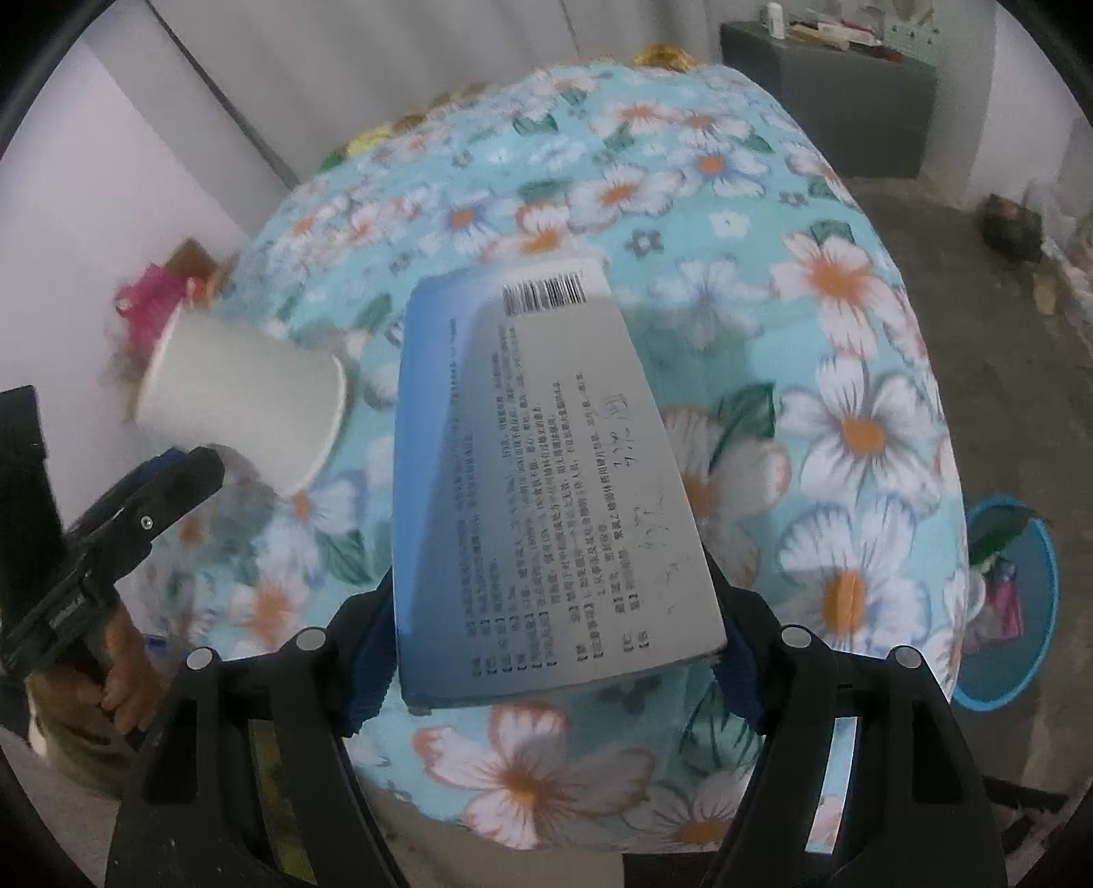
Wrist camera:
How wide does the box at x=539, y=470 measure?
roughly 6.9 cm

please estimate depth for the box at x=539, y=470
I'd estimate 9.9 cm.

